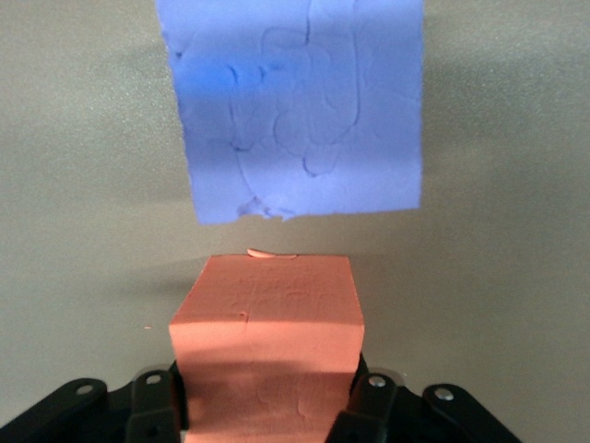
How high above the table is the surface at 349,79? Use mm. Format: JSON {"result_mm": 58}
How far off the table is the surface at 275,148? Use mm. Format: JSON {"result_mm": 59}
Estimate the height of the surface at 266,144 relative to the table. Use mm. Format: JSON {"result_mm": 59}
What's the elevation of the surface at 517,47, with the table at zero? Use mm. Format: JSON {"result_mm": 0}
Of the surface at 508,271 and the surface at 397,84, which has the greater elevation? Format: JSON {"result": "surface at 397,84"}
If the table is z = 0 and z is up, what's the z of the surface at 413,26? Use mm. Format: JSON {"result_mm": 58}
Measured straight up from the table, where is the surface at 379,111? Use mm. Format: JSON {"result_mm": 58}
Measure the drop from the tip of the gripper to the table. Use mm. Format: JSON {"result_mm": 16}
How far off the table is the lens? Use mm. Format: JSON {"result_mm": 151}
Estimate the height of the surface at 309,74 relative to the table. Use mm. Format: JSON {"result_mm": 58}
